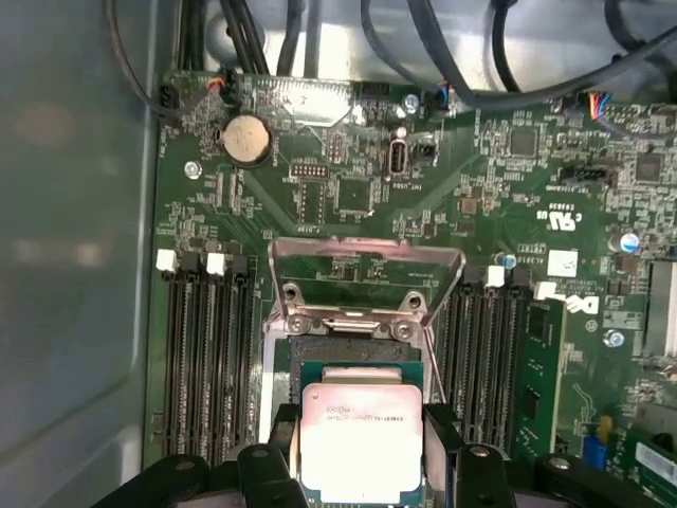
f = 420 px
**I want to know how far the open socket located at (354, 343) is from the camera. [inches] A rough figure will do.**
7 in

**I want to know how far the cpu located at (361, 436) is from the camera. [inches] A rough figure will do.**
6 in

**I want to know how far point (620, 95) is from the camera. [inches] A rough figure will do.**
8 in

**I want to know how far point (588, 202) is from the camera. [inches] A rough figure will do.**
7 in

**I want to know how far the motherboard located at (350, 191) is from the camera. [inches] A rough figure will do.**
7 in

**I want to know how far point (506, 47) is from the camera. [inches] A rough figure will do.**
8 in

